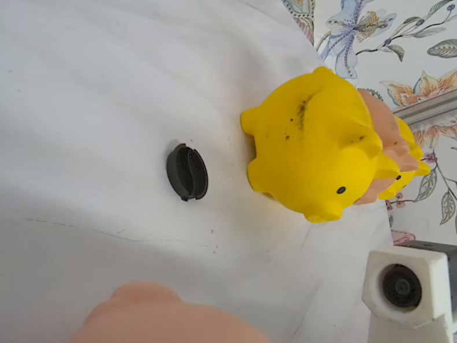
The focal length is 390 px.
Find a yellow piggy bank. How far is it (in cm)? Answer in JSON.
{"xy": [321, 160], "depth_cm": 28.8}
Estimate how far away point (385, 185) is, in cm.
43.1
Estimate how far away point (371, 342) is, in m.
0.189
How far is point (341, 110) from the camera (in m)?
0.292
